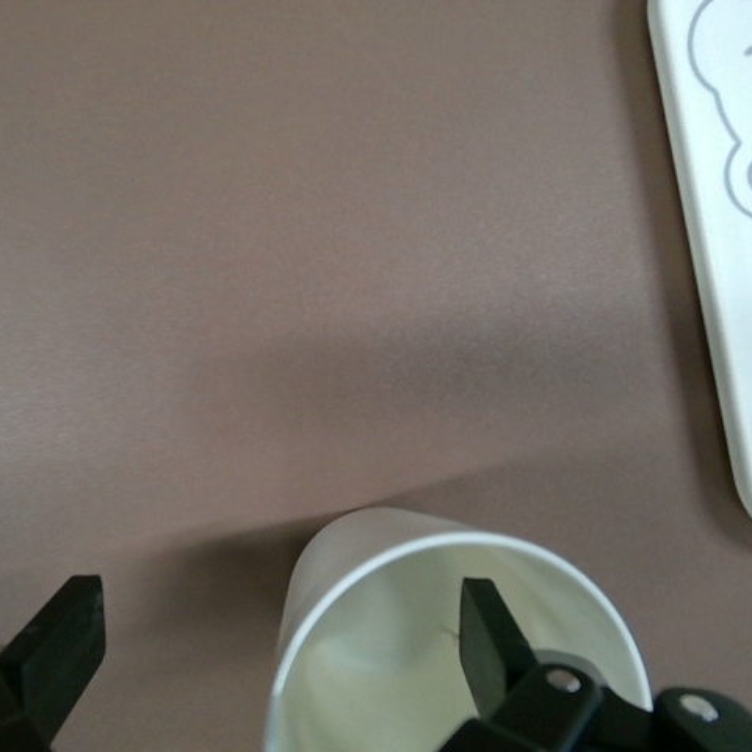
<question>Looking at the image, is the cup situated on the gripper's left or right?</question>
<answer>Right.</answer>
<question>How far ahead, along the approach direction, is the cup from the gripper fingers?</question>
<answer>2.8 centimeters.</answer>
